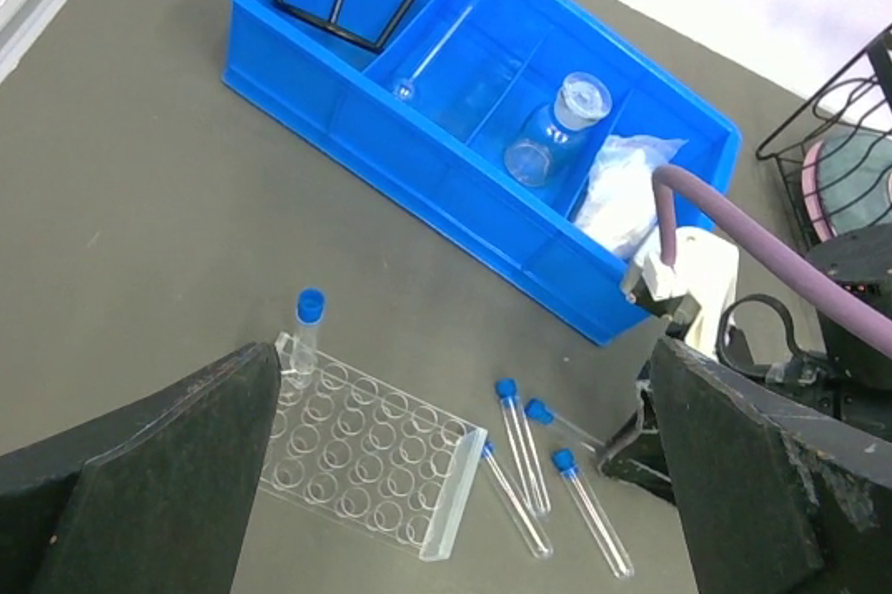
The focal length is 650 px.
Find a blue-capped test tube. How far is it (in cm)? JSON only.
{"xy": [521, 441], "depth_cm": 42.3}
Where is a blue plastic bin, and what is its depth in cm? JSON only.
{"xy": [428, 153], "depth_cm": 41.6}
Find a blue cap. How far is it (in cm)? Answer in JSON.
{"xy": [310, 300], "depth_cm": 31.6}
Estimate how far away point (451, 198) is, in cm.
43.9
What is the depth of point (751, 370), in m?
0.341
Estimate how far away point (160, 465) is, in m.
0.093
